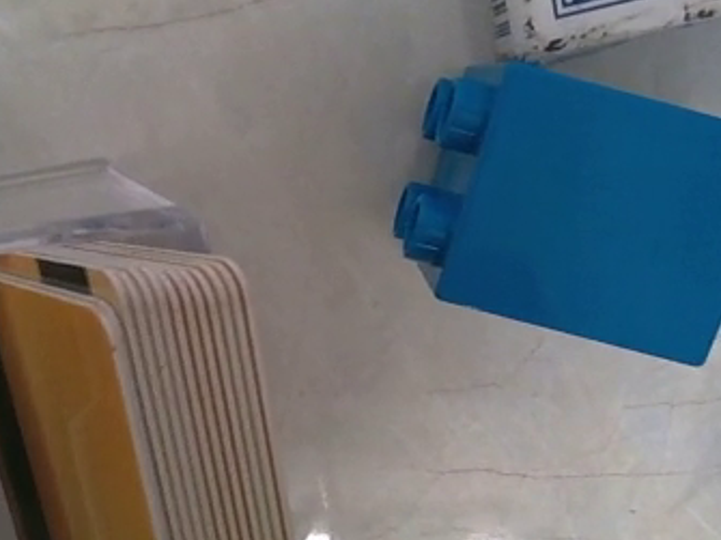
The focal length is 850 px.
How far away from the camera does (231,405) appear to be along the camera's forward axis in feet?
0.237

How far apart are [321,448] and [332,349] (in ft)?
0.063

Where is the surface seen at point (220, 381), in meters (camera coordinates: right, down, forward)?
(-0.012, 0.010, 0.072)

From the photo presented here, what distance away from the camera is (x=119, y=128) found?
0.138 m

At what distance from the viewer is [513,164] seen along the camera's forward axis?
111 millimetres

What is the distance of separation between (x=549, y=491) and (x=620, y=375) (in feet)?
0.082

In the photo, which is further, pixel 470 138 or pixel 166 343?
pixel 470 138

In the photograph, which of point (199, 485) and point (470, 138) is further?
point (470, 138)

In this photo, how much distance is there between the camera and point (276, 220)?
14.3 centimetres

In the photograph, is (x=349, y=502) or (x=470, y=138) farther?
(x=349, y=502)

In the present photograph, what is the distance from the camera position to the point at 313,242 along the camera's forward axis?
144 millimetres

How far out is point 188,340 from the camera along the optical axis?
2.75 inches

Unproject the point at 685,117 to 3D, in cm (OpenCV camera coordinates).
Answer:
(4.0, -1.9, 11.1)

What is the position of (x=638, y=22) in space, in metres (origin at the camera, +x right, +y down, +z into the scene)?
(0.037, -0.033, 0.121)

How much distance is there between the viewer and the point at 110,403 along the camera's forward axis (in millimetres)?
71

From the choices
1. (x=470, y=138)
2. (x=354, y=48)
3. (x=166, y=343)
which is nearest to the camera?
(x=166, y=343)

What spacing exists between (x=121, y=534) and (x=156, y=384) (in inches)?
0.74

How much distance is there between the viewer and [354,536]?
0.157 metres

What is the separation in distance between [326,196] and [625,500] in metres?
0.079

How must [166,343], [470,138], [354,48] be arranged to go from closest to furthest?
[166,343] < [470,138] < [354,48]

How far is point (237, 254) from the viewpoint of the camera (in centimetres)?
14.4

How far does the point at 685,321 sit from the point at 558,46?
4.1 cm
